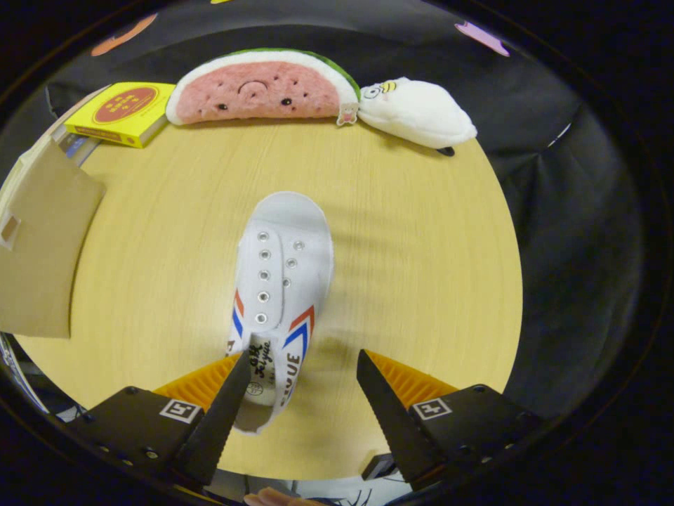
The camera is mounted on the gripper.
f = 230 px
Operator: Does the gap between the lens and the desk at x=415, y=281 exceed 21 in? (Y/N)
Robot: N
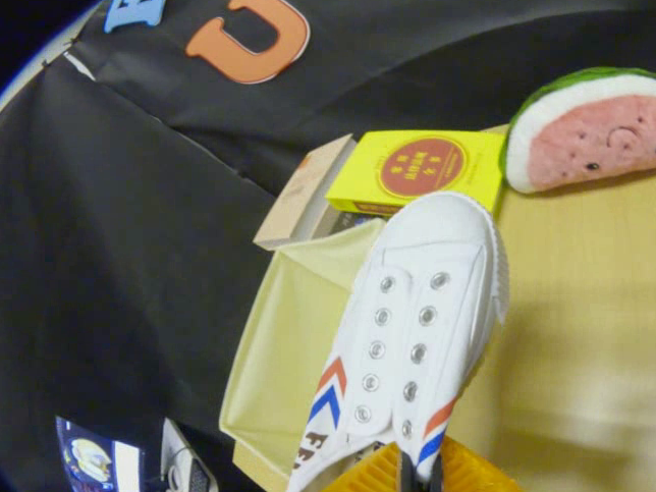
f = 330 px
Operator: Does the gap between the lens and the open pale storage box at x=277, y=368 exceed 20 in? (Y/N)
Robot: N
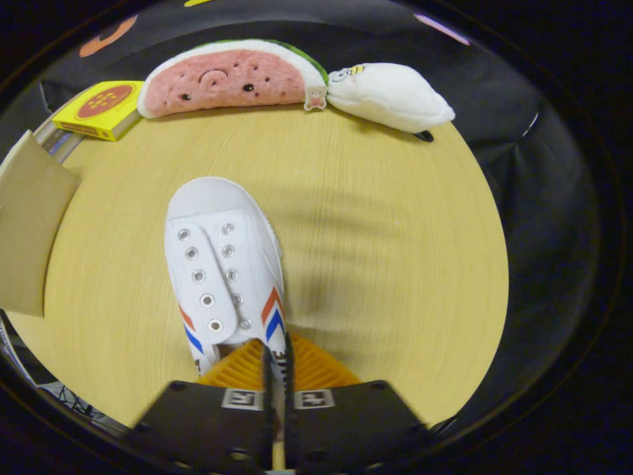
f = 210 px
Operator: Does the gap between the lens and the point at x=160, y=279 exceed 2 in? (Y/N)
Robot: Y
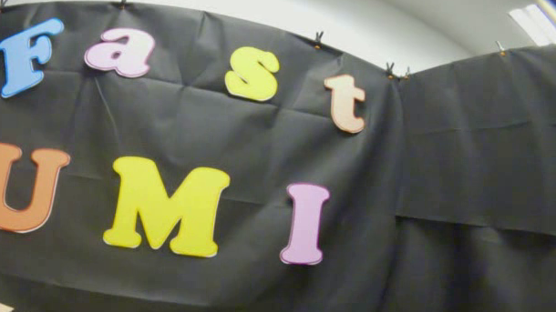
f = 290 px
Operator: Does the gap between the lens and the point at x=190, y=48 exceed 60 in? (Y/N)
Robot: N
